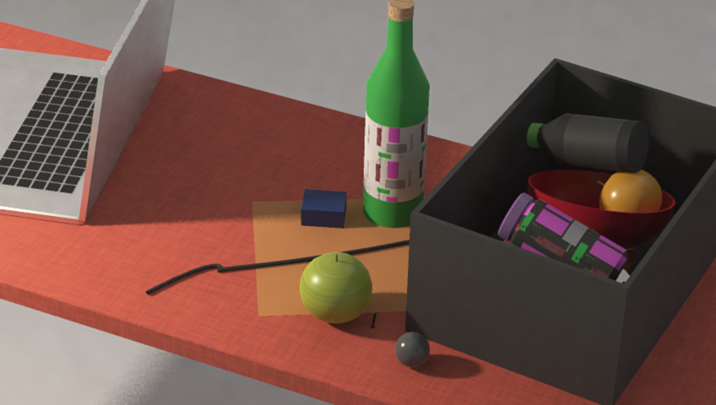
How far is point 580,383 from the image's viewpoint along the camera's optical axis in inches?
85.61

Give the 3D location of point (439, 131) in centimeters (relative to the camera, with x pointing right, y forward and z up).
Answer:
(16.0, 385.0, 14.0)

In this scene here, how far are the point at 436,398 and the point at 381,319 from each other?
0.490 feet

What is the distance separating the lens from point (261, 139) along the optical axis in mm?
2581

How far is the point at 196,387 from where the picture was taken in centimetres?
322.7

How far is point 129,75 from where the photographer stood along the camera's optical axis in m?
2.441

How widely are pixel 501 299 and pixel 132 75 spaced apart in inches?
23.36

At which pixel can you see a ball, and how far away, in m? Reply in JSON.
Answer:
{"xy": [412, 349], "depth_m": 2.194}

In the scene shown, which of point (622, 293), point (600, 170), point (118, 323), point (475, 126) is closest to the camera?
point (622, 293)

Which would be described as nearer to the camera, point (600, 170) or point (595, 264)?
point (595, 264)

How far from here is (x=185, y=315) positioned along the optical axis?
7.495 ft

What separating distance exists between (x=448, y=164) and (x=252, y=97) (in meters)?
0.301

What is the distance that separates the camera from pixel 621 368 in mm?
2155

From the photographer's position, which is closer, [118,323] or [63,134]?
[118,323]

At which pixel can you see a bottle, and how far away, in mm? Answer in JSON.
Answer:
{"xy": [396, 126], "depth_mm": 2340}

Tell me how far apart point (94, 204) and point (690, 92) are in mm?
1849

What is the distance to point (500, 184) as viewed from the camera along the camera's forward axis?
93.93 inches

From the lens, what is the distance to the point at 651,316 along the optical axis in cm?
220.1

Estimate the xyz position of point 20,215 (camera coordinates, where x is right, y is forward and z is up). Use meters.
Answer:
(-0.418, 2.429, -0.016)
